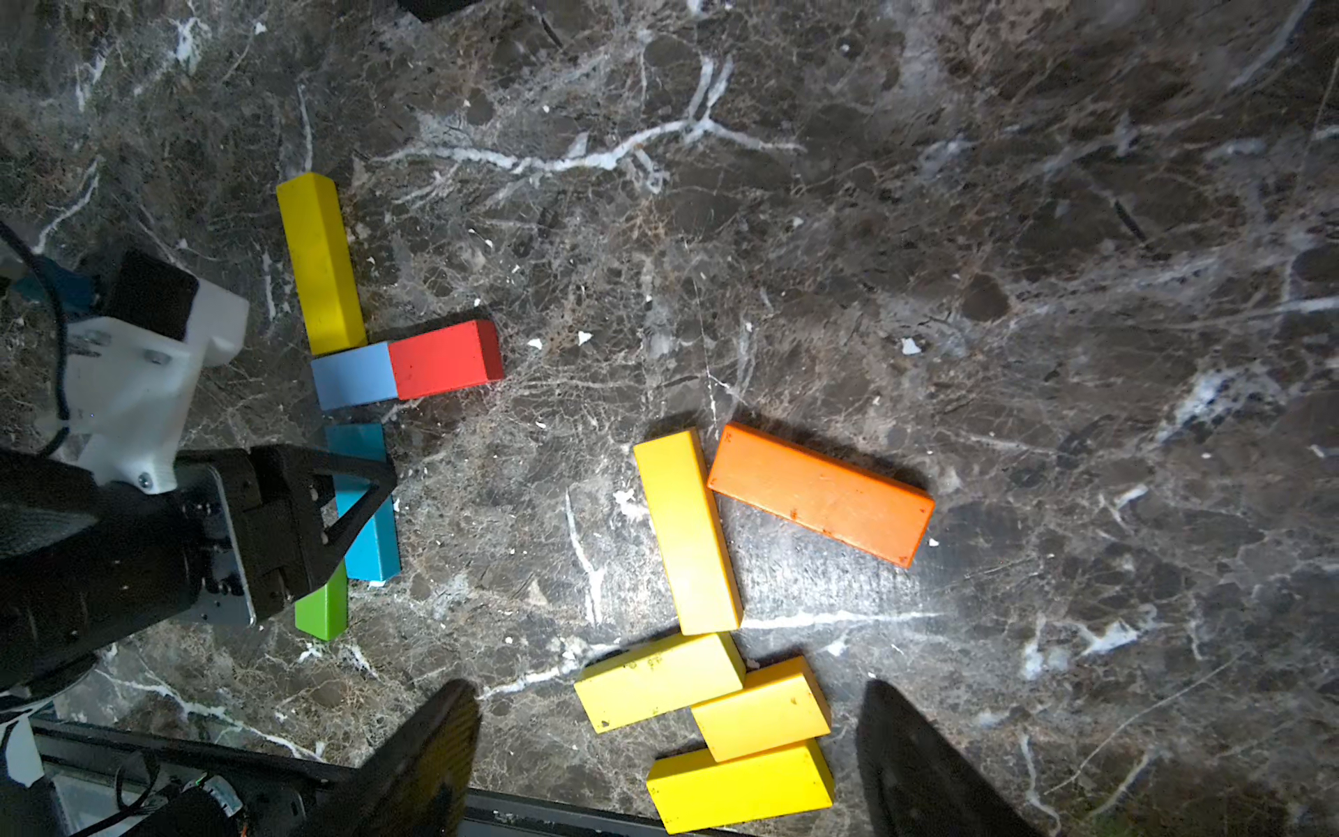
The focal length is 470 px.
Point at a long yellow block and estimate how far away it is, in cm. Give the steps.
Position in the image: (671, 466)
Edges: (664, 437), (715, 631)
Apparent span = √((715 − 664)² + (631 − 437)²) = 201 px
Actual span ≈ 8.8 cm
Depth = focal length × actual span / apparent span = 470 × 8.8 / 201 = 20.6 cm
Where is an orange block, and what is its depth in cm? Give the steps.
Position in the image: (858, 507)
Edges: (806, 527), (833, 459)
Apparent span = √((833 − 806)² + (527 − 459)²) = 73 px
Actual span ≈ 3.0 cm
Depth = focal length × actual span / apparent span = 470 × 3.0 / 73 = 19.3 cm
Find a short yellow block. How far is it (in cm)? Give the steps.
Position in the image: (704, 792)
Edges: (652, 798), (829, 768)
Apparent span = √((829 − 652)² + (798 − 768)²) = 180 px
Actual span ≈ 9.1 cm
Depth = focal length × actual span / apparent span = 470 × 9.1 / 180 = 23.8 cm
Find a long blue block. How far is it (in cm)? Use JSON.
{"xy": [356, 440], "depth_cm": 27.7}
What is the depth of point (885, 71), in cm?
18.0
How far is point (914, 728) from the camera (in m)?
0.077
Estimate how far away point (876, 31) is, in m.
0.179
